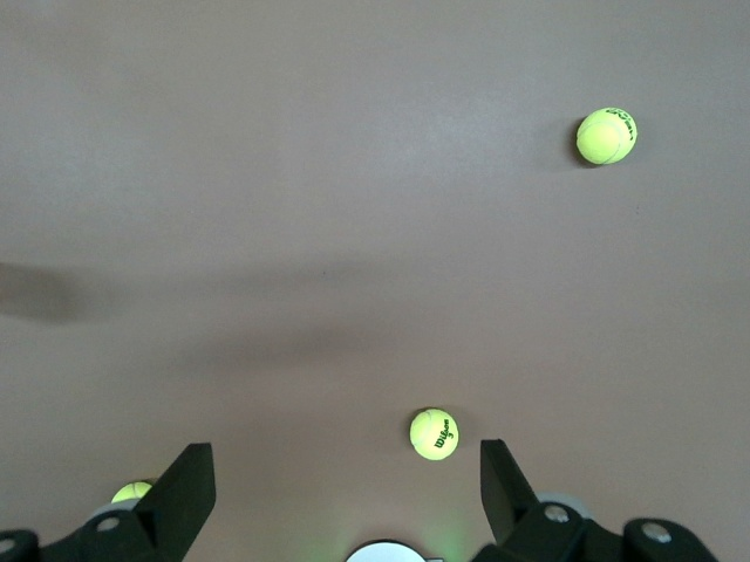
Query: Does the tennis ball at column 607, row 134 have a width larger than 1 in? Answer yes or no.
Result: Yes
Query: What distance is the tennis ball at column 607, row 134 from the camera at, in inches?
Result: 21.1
